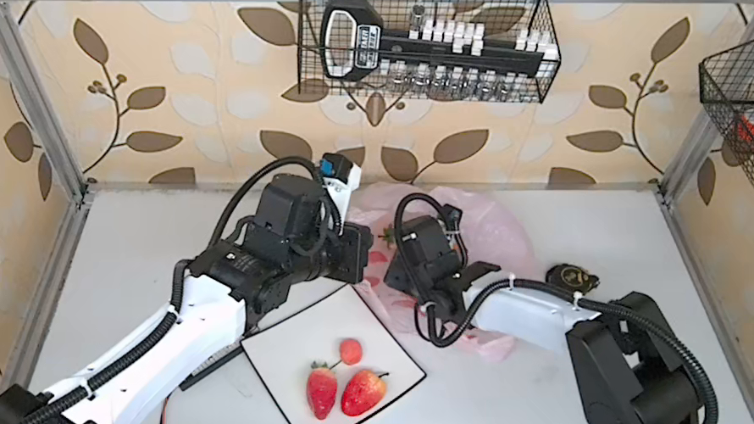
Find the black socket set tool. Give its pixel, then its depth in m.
(355, 39), 0.856 m
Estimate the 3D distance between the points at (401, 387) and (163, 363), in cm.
51.1
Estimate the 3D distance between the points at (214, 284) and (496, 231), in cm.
50.7
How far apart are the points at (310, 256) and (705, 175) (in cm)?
89.5
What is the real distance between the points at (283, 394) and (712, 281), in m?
0.82
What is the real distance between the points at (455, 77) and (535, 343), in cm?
41.8
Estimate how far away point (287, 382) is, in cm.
94.0
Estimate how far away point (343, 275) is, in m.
0.73
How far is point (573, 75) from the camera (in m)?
1.07
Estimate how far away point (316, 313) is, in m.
1.03
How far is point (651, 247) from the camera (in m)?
1.14
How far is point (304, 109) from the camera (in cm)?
112.9
